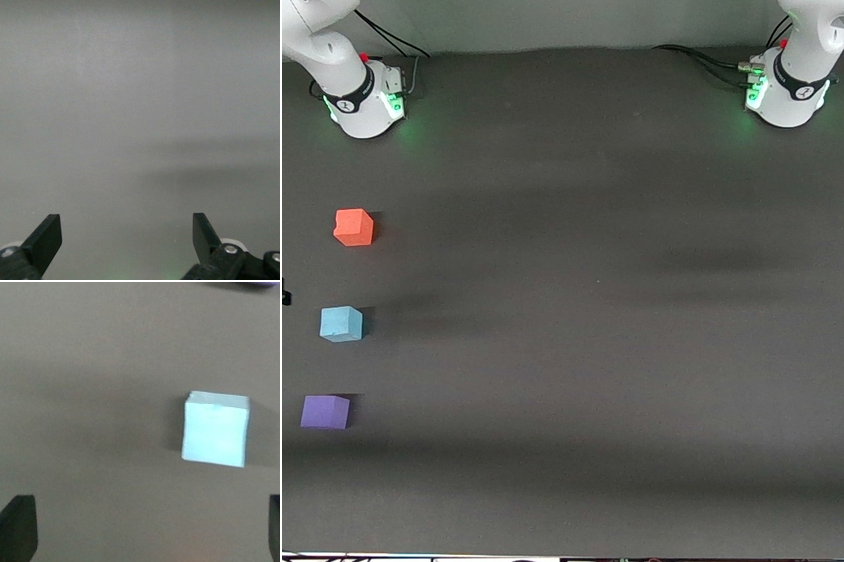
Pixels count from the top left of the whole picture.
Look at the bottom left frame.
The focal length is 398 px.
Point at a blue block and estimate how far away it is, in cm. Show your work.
Pixel: (216, 427)
Opposite edges: (184, 425), (246, 432)
Size in pixels = sqrt((246 - 184)^2 + (432 - 425)^2) = 62 px
True size ≈ 6.1 cm
Depth = focal length * true size / size in pixels = 398 * 6.1 / 62 = 39.2 cm
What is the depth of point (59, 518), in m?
0.500
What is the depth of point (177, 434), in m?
0.459
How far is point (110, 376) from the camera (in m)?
0.462
